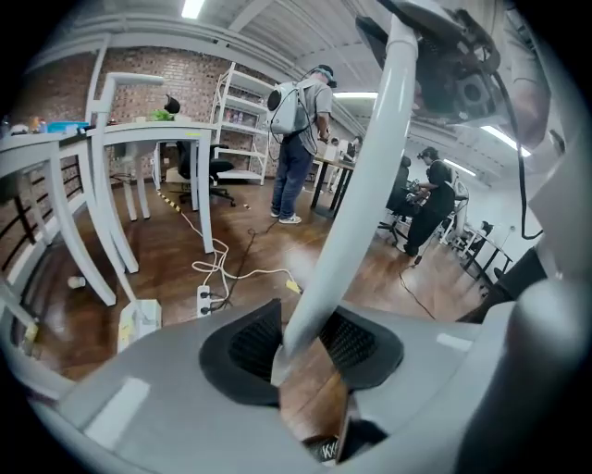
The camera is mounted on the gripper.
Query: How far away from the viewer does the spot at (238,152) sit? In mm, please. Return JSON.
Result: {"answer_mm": 2094}
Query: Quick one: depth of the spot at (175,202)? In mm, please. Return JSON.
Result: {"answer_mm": 1321}
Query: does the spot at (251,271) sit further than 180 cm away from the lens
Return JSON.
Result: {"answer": false}
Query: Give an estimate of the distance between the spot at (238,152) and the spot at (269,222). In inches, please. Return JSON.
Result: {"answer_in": 62.5}
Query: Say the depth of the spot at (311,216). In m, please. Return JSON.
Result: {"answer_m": 1.862}
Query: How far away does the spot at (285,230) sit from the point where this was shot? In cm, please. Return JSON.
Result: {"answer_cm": 135.2}
